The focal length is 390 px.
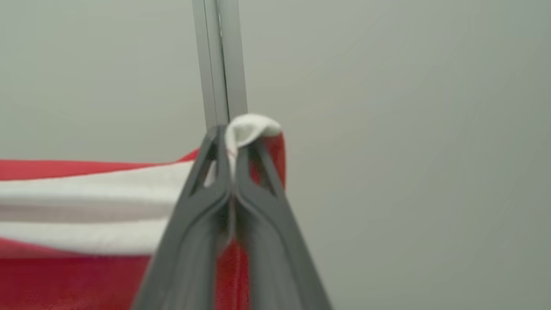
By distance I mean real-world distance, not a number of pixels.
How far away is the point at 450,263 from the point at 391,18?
364 mm

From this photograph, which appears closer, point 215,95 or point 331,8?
point 331,8

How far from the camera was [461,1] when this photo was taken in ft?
1.693

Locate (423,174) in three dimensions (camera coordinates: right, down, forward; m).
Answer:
(0.208, 0.026, 0.576)

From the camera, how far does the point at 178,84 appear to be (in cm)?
59.6

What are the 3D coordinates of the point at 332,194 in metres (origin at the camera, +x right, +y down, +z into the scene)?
(0.083, 0.057, 0.600)

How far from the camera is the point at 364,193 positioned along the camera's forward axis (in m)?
0.593

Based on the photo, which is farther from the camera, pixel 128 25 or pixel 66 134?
pixel 66 134

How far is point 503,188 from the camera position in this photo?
0.568 metres

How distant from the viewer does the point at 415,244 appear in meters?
0.602

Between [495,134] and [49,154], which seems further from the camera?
[49,154]

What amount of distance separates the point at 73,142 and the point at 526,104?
693 millimetres

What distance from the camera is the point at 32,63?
0.617 metres

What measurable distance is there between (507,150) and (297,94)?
0.295 meters

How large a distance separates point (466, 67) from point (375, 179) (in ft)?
0.647

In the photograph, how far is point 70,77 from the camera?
2.014 feet

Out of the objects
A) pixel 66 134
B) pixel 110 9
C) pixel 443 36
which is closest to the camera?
pixel 443 36

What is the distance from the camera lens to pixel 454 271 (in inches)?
23.81

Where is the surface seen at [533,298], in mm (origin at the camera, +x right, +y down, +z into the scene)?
(366, 204, 600)

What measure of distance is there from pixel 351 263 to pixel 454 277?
0.147 m

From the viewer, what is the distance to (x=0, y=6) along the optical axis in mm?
600

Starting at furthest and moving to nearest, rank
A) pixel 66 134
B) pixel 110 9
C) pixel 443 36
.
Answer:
pixel 66 134 → pixel 110 9 → pixel 443 36

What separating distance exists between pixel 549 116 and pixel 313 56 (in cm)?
32.0
